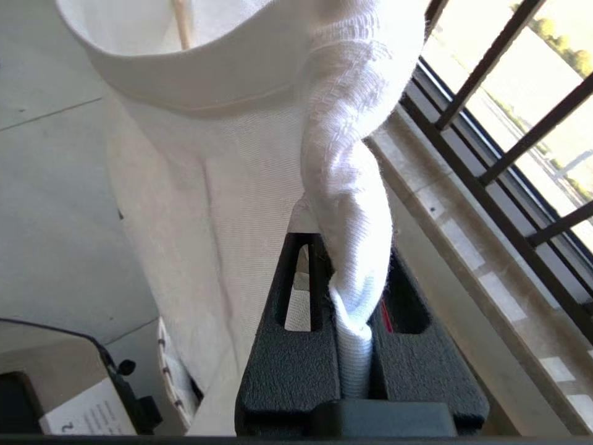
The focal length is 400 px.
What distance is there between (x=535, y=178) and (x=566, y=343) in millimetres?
278

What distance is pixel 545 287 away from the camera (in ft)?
2.230

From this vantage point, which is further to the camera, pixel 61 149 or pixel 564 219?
pixel 61 149

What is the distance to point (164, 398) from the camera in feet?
2.533

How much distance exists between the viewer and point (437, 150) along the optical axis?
2.411ft

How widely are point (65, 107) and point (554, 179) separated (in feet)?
3.653

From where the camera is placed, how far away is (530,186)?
0.691 m

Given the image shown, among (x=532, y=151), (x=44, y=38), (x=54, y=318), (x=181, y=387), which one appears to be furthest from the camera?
(x=44, y=38)

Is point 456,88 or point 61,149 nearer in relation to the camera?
point 456,88

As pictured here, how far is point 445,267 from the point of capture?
2.413 ft

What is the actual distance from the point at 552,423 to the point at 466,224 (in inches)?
14.12

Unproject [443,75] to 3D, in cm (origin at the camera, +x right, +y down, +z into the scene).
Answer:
(28.1, -28.0, 75.8)

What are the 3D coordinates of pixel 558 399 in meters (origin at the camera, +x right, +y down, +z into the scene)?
(0.412, 0.278, 0.617)

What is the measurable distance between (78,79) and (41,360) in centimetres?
80.6

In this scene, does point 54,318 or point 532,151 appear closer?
point 532,151

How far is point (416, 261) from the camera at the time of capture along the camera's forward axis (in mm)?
806

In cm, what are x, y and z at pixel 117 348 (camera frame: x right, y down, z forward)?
(-36.3, 25.6, 81.2)

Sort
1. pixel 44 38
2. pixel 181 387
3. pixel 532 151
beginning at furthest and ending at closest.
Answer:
1. pixel 44 38
2. pixel 532 151
3. pixel 181 387

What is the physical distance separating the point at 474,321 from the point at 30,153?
1057 millimetres

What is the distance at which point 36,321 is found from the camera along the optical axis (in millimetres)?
814

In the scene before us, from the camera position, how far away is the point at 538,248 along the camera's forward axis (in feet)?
2.128

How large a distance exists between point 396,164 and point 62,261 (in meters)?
0.734

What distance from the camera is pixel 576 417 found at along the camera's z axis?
599 millimetres
